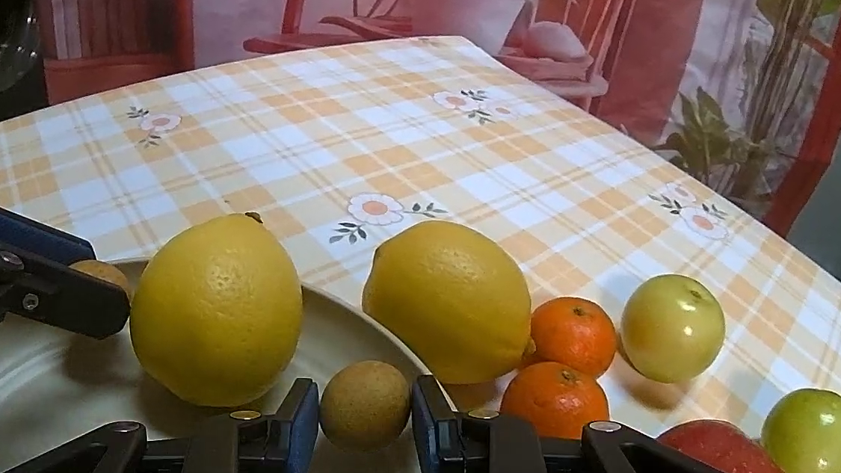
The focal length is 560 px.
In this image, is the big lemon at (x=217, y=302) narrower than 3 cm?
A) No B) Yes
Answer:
A)
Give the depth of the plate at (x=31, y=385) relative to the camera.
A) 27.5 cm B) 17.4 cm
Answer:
B)
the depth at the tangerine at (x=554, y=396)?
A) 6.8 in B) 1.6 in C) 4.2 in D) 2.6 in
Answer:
A)
